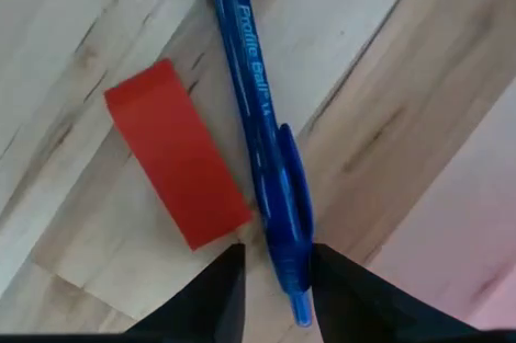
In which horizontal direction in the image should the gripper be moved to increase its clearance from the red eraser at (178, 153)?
right

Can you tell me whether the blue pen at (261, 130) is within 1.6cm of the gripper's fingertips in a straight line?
no

